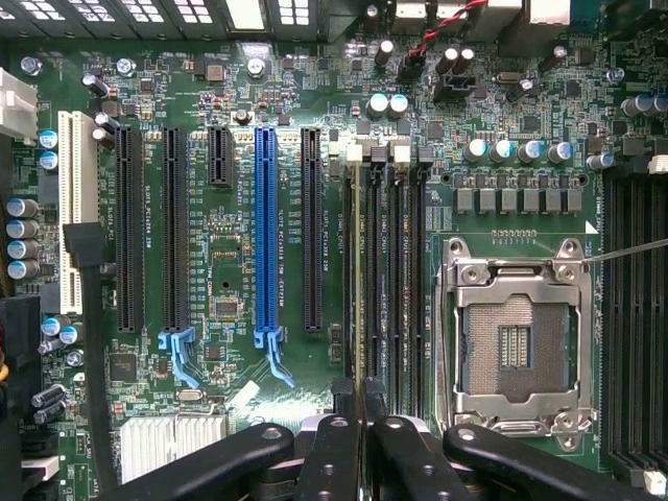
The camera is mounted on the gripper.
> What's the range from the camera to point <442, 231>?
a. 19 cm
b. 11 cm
a
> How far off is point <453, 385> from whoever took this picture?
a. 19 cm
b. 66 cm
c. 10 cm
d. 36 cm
a
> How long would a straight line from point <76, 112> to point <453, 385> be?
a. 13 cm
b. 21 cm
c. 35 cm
b
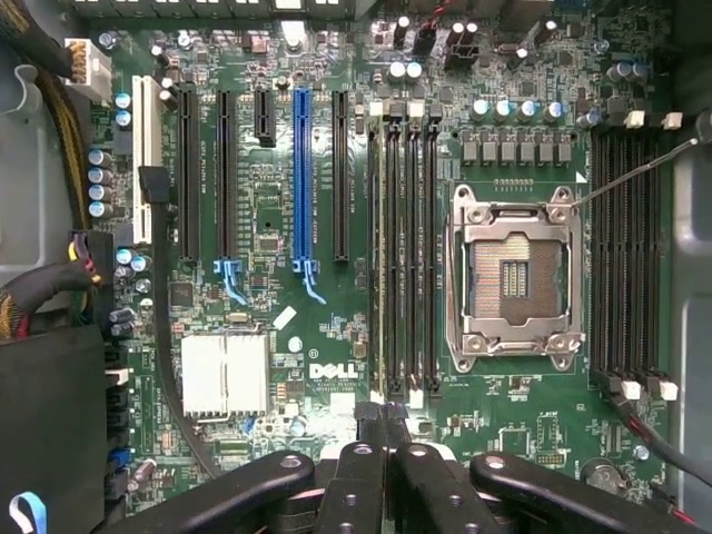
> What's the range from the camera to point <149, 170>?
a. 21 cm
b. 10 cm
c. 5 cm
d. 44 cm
a
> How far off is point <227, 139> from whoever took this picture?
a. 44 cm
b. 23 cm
b
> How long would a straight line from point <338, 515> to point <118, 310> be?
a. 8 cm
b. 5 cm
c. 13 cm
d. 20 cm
d
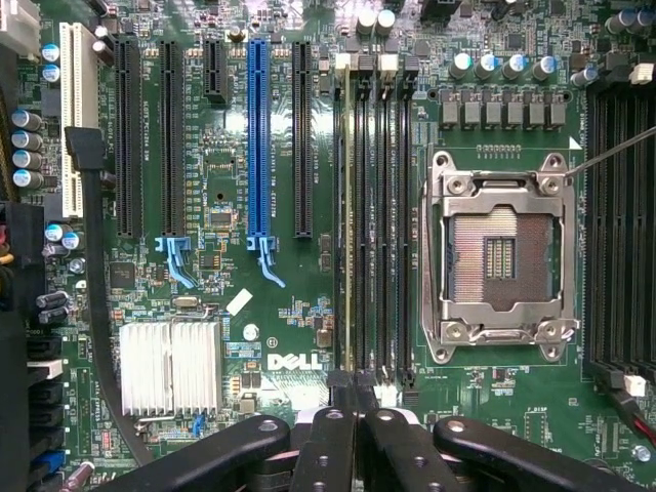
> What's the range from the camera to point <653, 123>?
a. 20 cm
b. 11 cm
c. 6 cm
a
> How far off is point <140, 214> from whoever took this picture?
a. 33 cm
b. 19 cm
b
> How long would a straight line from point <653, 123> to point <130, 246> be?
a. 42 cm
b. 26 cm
b
